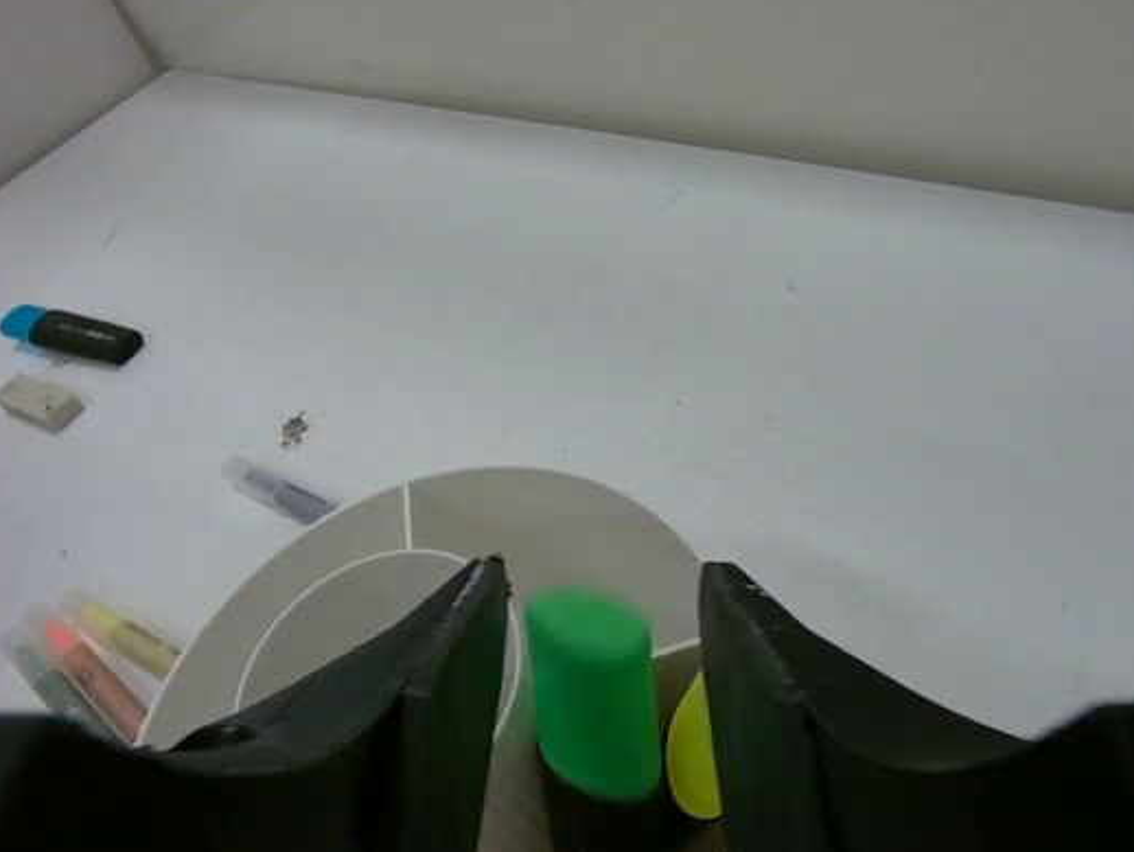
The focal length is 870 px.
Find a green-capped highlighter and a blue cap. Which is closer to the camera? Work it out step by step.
Green-capped highlighter: pixel (589, 642), depth ≈ 15.6 cm
Blue cap: pixel (16, 325), depth ≈ 51.2 cm
Compare the depths: 15.6 < 51.2
Answer: green-capped highlighter
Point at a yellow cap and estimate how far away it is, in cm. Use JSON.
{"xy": [690, 769], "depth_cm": 16.1}
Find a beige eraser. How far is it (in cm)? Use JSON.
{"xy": [33, 401], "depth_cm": 46.3}
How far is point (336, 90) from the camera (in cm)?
65.2
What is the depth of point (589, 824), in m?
0.15
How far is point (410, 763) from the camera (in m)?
0.08
